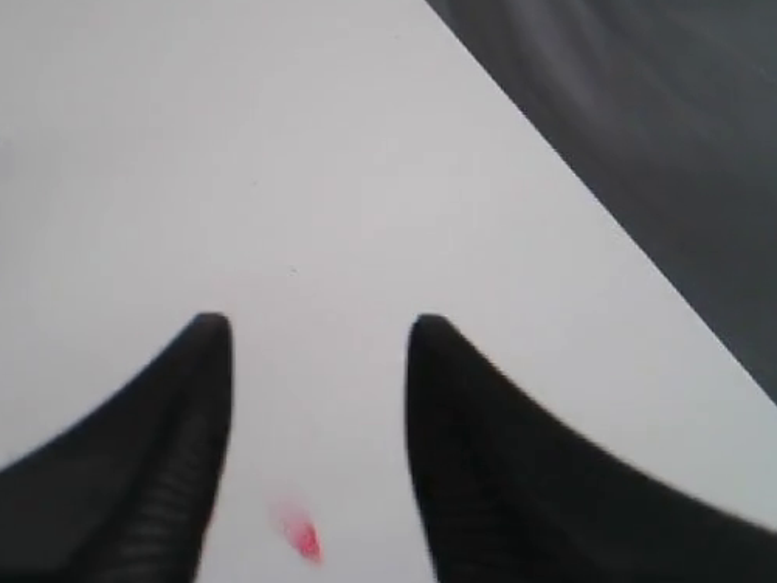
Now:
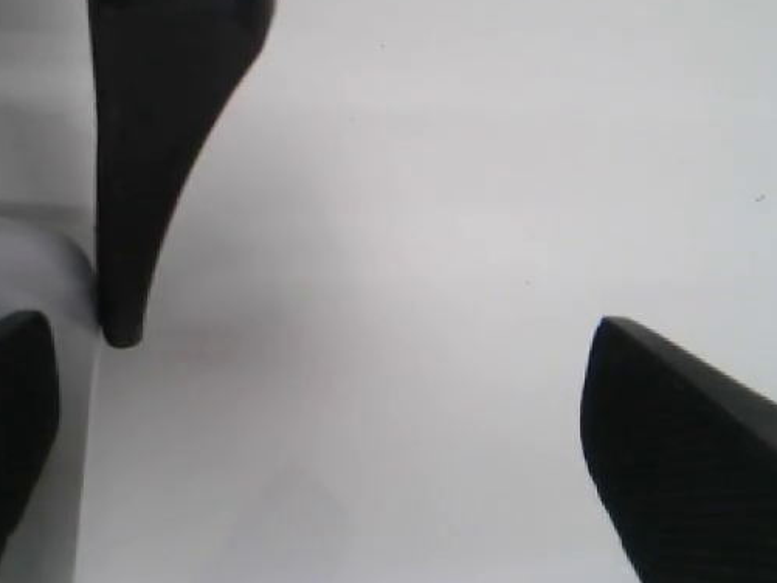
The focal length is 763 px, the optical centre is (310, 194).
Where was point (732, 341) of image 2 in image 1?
[248, 246]
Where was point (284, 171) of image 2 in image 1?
[17, 236]
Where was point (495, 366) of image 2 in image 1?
[132, 285]
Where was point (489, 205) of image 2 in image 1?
[119, 223]
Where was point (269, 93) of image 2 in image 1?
[3, 207]
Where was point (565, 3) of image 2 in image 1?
[146, 124]
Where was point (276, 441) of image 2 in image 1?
[34, 337]
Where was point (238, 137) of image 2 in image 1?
out of view
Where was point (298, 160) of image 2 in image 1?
[23, 230]
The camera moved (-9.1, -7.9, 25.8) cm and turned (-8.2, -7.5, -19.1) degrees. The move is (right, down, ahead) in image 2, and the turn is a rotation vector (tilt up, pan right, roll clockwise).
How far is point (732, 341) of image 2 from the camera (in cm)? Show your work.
Same point in image 1: (248, 246)
Lens distortion: small
With the camera's turn undone = (248, 246) rotated by (8.2, 7.5, 19.1) degrees = (351, 132)
Parallax in x = 351 - 732 = -381 px
Pixels from centre = 351 - 310 = 41 px
Depth = (focal length * move right - pixels from centre * move ahead) / parallax = (763 * (-9.1) - 41 * 25.8) / (-381) = (-6943.3 - 1057.8) / (-381) = -8001.1 / (-381) = 21.0 cm
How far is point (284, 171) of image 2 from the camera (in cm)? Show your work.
Same point in image 1: (17, 236)
Lens distortion: small
With the camera's turn undone = (17, 236) rotated by (8.2, 7.5, 19.1) degrees = (143, 50)
Parallax in x = 143 - 284 = -141 px
Pixels from centre = 143 - 310 = -167 px
Depth = (focal length * move right - pixels from centre * move ahead) / parallax = (763 * (-9.1) - (-167) * 25.8) / (-141) = (-6943.3 - (-4308.6)) / (-141) = -2634.7 / (-141) = 18.7 cm
